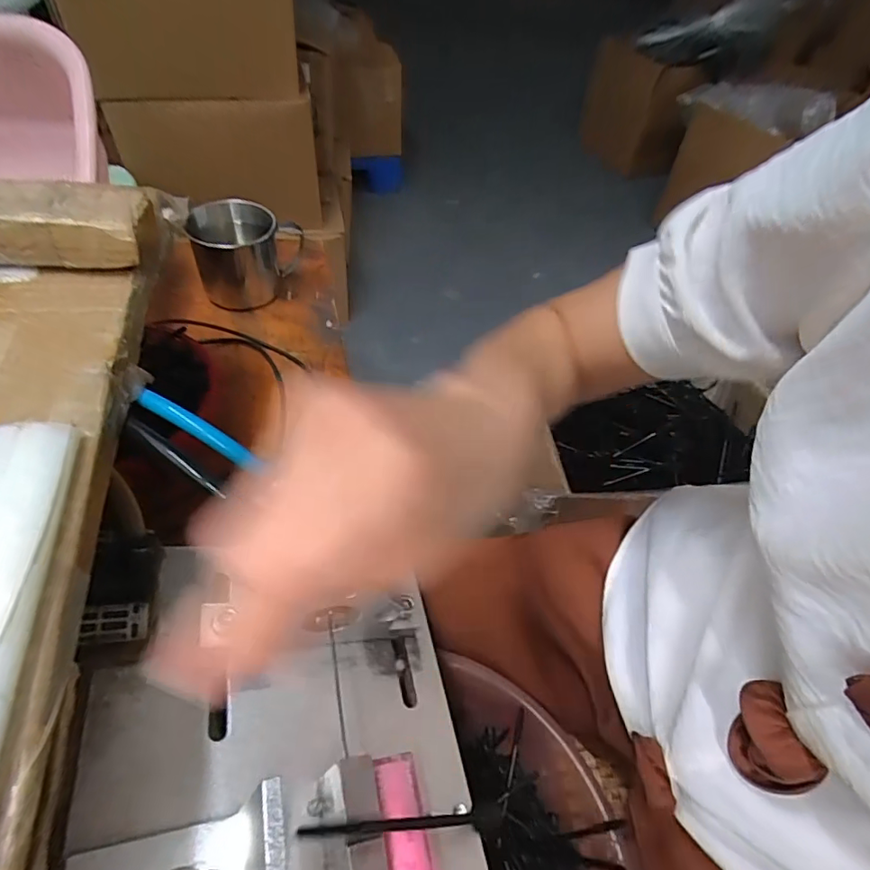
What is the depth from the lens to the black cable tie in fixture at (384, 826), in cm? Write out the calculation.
Edge pixels: (298, 837), (504, 815)
Real size across the line of sight: about 7.9 cm
Size in pixels = sqrt((504 - 298)^2 + (837 - 815)^2) = 207 px
Focal length: about 510 px
Distance from the camera = focal length * real size / size in pixels = 510 * 7.9 / 207 = 19.5 cm
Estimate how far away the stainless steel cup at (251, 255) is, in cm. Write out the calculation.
Edge pixels: (186, 234), (304, 234)
Real size across the line of sight: about 10.5 cm
Size in pixels = 304 - 186 = 118 px
Distance from the camera = focal length * real size / size in pixels = 510 * 10.5 / 118 = 45.4 cm
